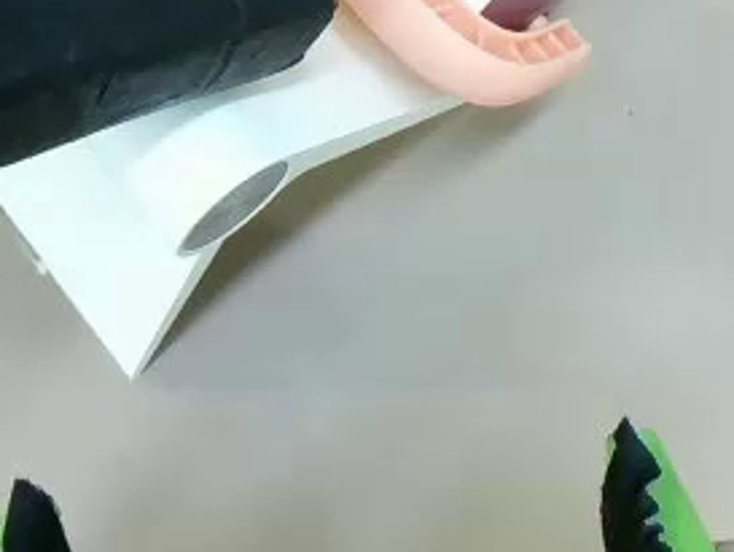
Tell me the depth offset from the spot at pixel 248,82 to the spot at pixel 412,144. -> 9.1 cm
Next, the distance between the spot at pixel 711,316 and the spot at pixel 477,416. -> 6.4 cm
The spot at pixel 407,14 or the spot at pixel 302,262: which one is farther away from the camera? -> The spot at pixel 302,262
Is the spot at pixel 501,259 at less than 12 cm from the camera? -> No
does the spot at pixel 477,416 sit further than 38 cm away from the lens -> No
Depth to the spot at pixel 711,316, please. -> 23.5 cm
